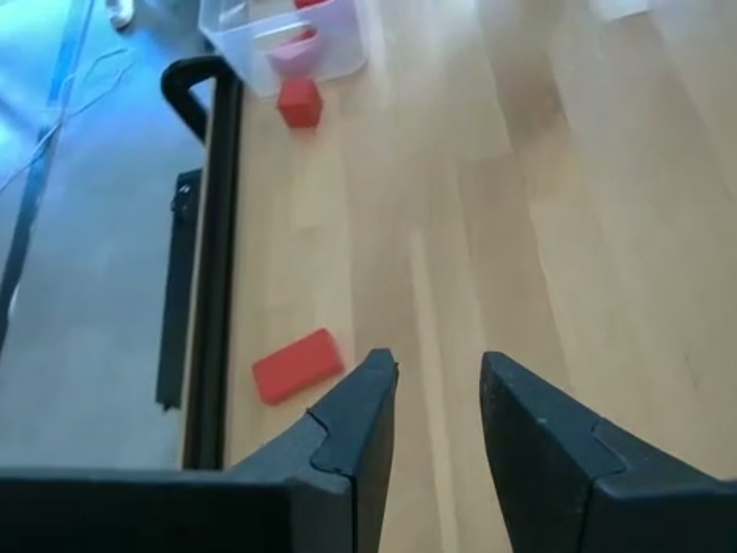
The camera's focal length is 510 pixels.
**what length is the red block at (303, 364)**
About 6.0 cm

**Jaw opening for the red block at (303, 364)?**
About 3.2 cm

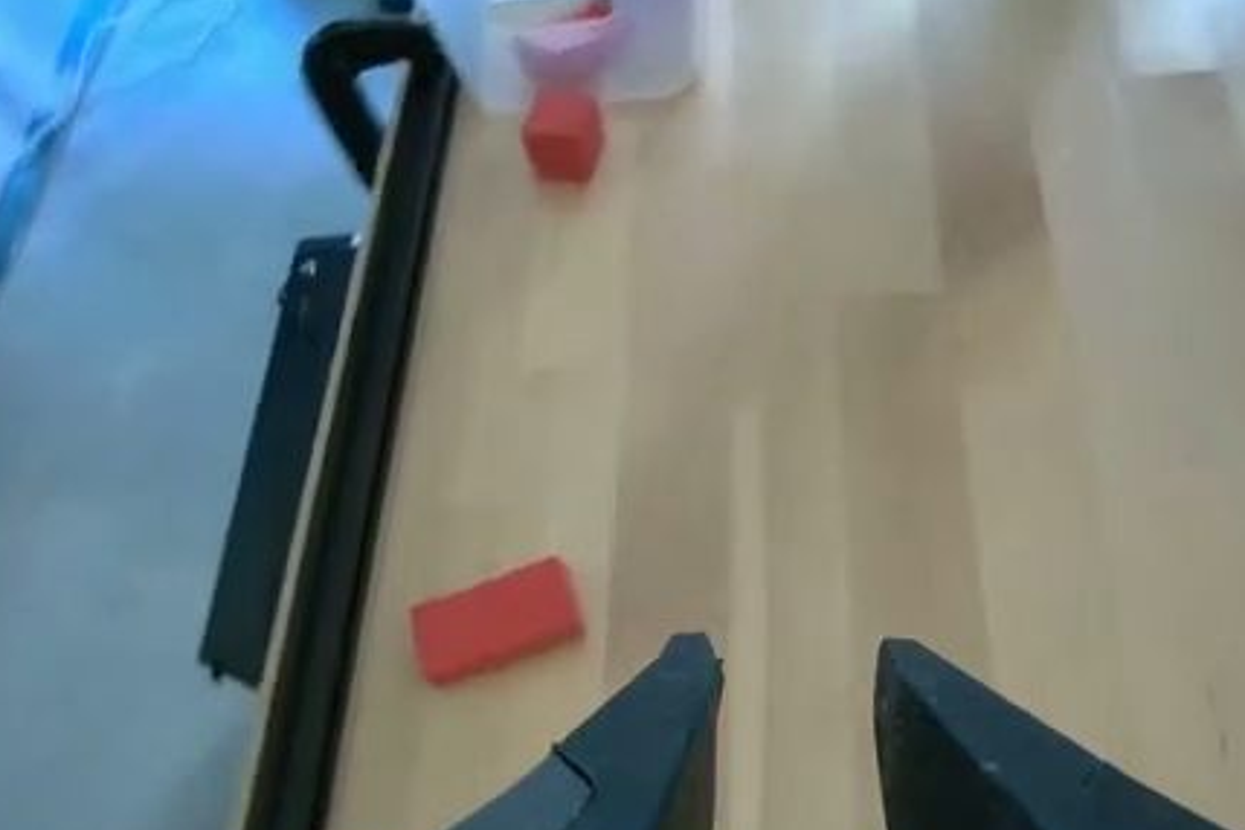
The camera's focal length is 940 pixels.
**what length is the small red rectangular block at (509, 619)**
About 6.1 cm

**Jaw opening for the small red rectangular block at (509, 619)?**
About 3.1 cm

